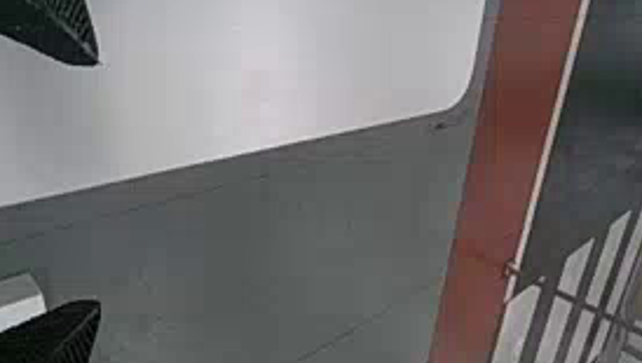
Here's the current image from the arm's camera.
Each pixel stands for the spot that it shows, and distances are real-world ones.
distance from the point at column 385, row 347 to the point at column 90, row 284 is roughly 5.1 ft
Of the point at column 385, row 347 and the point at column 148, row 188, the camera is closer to the point at column 148, row 188.
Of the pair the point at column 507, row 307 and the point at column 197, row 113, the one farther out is the point at column 507, row 307.
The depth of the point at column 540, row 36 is 8.0 ft.
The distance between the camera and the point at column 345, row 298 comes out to 6.6 ft.
